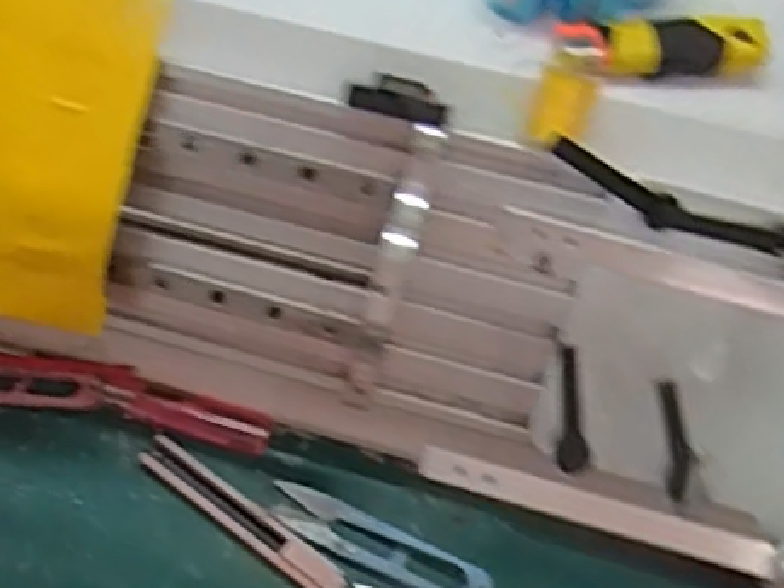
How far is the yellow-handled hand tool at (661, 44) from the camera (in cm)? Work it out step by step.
Edges: (556, 51), (769, 47)
Actual size parallel to the image plane ≈ 8.3 cm
Size in the image = √((769 - 556)² + (51 - 47)²) = 213 px
Focal length ≈ 1010 px
Distance from the camera = focal length · actual size / size in the image = 1010 · 8.3 / 213 = 39.4 cm
